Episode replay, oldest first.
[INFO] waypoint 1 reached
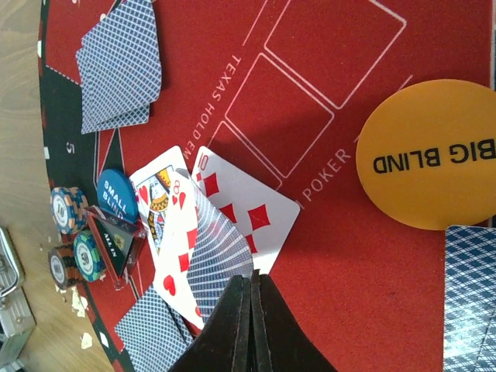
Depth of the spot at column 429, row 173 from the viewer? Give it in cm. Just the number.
9.8

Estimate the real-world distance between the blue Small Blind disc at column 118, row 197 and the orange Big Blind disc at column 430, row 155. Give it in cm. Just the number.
19.4

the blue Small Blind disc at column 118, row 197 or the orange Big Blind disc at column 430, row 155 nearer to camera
orange Big Blind disc

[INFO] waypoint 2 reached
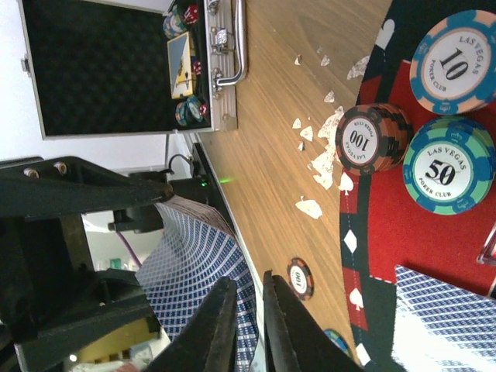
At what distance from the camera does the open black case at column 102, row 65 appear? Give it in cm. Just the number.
47.1

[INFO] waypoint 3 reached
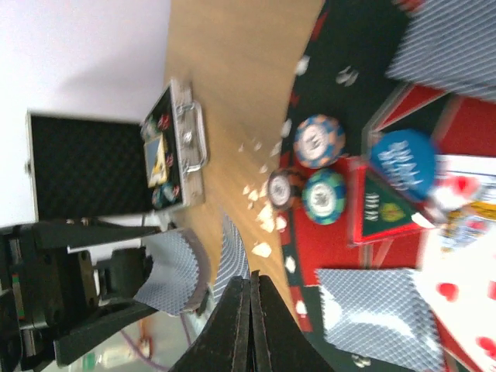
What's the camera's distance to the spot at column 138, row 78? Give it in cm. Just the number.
63.9

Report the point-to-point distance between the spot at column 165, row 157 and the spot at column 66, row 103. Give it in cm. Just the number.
24.2

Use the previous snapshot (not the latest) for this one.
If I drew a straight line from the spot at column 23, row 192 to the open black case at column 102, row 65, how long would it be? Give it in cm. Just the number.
41.6

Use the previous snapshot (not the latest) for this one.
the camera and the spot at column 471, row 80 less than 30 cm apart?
Yep

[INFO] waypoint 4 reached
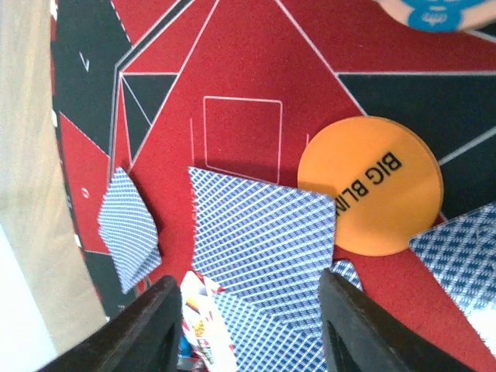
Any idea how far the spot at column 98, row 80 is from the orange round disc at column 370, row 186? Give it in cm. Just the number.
19.5

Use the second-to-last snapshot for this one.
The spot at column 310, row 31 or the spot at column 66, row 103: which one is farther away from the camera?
spot at column 66, row 103

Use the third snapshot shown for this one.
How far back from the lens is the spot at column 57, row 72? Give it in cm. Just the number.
56.6

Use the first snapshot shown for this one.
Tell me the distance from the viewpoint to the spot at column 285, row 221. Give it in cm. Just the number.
13.8

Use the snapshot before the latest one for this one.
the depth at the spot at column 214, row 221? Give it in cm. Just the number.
45.5

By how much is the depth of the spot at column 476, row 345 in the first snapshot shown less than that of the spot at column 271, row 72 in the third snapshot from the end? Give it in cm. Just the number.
19.5

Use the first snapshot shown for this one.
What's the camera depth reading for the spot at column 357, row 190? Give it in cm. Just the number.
11.7

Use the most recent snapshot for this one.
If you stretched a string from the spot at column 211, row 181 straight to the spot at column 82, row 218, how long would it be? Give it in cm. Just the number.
20.7

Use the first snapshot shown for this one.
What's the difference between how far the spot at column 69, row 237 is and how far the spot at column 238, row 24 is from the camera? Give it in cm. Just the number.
15.4

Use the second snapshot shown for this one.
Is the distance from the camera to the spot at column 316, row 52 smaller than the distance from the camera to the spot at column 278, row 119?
Yep

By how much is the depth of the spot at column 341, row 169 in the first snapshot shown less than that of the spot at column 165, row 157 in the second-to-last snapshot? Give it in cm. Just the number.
44.8

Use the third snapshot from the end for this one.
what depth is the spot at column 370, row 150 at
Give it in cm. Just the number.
16.6

